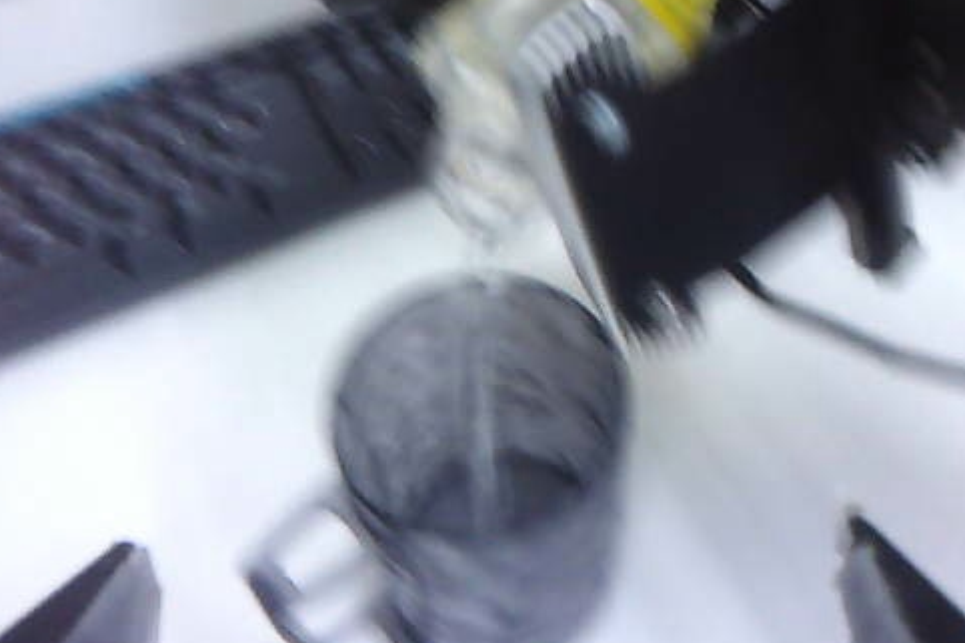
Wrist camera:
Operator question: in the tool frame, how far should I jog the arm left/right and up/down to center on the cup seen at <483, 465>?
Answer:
2.7 centimeters left, 16.1 centimeters down
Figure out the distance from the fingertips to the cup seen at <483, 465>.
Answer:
23.6 centimeters
